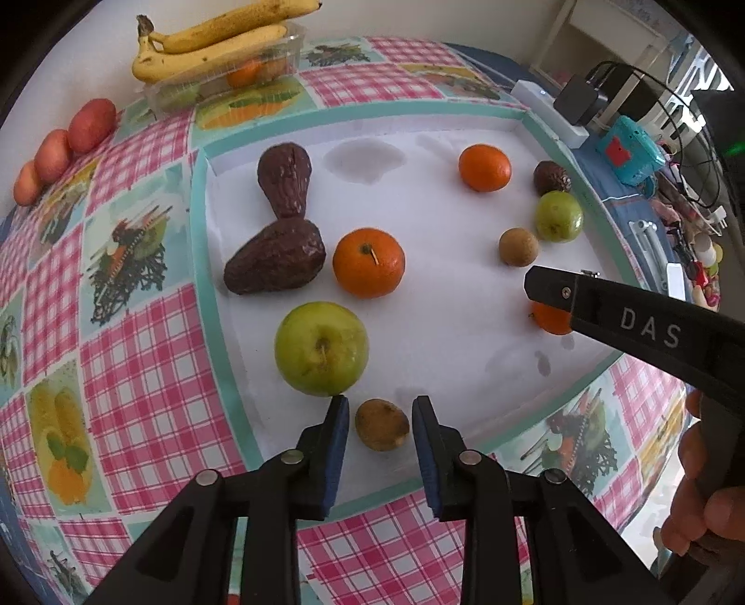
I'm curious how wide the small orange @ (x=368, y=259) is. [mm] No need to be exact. 35 millimetres
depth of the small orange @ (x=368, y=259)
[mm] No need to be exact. 130 millimetres
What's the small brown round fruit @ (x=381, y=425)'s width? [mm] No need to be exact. 25 millimetres
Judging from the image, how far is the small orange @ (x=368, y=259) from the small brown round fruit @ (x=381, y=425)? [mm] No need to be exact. 76 millimetres
